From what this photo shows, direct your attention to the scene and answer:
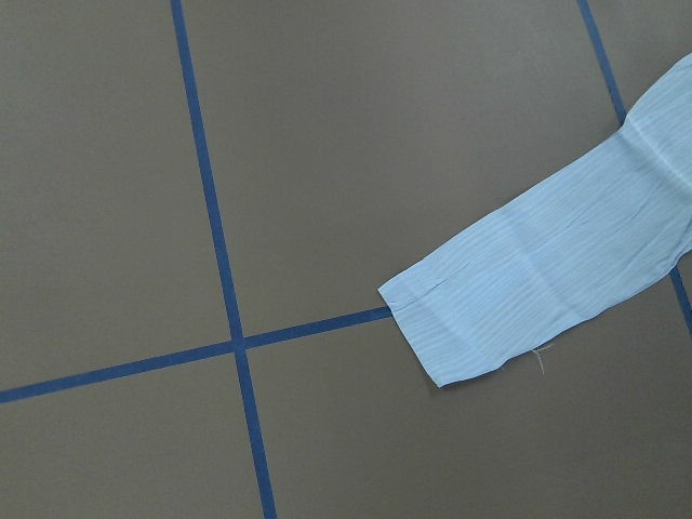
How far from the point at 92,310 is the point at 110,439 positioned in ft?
0.353

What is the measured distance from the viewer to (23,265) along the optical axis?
431 millimetres

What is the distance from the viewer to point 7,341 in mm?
419

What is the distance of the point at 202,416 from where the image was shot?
417 mm

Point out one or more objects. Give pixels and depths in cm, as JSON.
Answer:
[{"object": "blue tape grid", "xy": [221, 250], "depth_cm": 44.3}]

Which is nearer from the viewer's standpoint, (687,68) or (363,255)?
(363,255)

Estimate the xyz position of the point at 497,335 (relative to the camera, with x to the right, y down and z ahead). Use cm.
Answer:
(13.3, 6.4, 44.2)

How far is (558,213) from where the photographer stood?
1.530ft

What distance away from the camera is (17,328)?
0.421 meters

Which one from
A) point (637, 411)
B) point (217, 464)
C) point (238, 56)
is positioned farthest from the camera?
point (238, 56)

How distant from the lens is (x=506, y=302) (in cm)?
44.8

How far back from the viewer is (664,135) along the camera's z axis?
1.591 feet

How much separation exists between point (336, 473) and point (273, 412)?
0.072 m

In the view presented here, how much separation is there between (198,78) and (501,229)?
0.314 m

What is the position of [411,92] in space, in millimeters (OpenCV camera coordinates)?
(62, -163, 481)

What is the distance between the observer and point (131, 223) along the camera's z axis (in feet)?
1.452

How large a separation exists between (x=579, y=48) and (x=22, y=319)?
0.574 meters

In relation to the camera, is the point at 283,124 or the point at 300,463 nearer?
the point at 300,463
